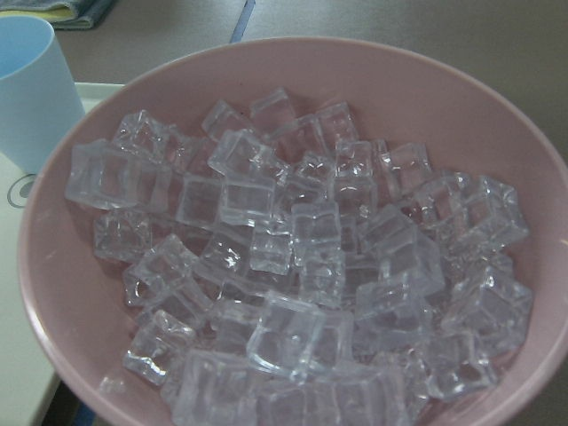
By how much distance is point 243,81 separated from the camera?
0.729 ft

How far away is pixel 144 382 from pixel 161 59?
31.6 cm

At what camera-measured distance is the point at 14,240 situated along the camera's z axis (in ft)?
0.867

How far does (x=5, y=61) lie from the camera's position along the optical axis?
28.0 centimetres

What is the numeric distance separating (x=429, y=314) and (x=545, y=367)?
4.7 centimetres

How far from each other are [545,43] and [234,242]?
13.74 inches

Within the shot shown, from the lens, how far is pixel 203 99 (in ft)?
0.708

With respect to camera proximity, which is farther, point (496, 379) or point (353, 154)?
point (353, 154)

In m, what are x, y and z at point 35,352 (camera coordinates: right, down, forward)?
(-0.132, 0.073, 0.219)

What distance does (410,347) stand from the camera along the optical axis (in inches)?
6.59

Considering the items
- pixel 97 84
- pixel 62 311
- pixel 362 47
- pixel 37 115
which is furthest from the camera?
pixel 97 84

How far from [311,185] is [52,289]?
0.399ft

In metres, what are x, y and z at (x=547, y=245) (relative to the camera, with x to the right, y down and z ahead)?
(0.109, 0.012, 0.171)

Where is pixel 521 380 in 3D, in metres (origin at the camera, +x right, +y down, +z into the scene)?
(0.078, 0.054, 0.135)

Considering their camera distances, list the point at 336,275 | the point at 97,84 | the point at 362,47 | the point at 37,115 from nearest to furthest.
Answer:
the point at 336,275 → the point at 362,47 → the point at 37,115 → the point at 97,84

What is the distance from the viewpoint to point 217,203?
206mm

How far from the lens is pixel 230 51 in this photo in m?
0.212

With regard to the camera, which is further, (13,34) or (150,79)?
(13,34)

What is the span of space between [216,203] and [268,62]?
3.23 inches

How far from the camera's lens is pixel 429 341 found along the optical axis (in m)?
0.165

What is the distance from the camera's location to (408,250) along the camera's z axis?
19.1cm

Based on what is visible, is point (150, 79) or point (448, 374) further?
point (150, 79)

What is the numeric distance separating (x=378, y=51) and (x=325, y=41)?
28 millimetres
